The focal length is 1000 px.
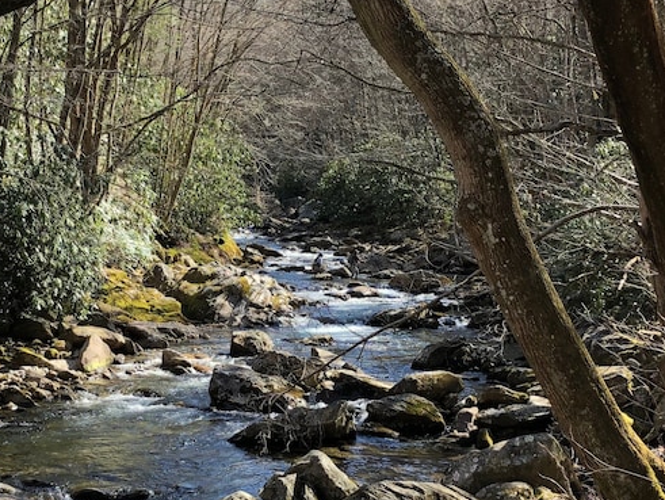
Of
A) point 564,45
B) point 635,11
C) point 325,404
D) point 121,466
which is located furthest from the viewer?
point 325,404

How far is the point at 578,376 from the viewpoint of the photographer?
4.29m

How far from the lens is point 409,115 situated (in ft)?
82.6

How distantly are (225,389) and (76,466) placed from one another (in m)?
2.64

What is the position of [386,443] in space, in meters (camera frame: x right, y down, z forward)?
(0.51, 1.89, 9.74)

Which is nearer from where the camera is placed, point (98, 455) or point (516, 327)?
point (516, 327)

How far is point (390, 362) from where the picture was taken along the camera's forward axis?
13498 mm

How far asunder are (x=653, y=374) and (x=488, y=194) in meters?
5.17

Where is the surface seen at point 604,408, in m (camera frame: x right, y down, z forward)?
(1.15, 0.68, 4.34)

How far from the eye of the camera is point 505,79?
12.2 meters

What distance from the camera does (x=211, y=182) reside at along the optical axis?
2345cm

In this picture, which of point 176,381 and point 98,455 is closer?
point 98,455

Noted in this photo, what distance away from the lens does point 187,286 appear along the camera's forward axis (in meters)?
17.6

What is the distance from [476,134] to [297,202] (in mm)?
33953

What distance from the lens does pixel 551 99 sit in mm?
14602

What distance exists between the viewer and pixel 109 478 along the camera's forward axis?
27.7ft

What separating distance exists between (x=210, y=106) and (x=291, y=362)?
10.6m

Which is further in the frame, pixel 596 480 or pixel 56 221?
pixel 56 221

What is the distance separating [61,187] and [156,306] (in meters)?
3.15

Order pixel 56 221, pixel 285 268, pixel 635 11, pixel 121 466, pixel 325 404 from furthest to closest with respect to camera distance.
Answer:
pixel 285 268 > pixel 56 221 > pixel 325 404 > pixel 121 466 > pixel 635 11

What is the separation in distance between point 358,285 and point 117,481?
1212cm

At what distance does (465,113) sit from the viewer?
425cm

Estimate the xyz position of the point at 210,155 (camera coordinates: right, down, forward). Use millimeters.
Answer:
(-2924, -2236, 23792)
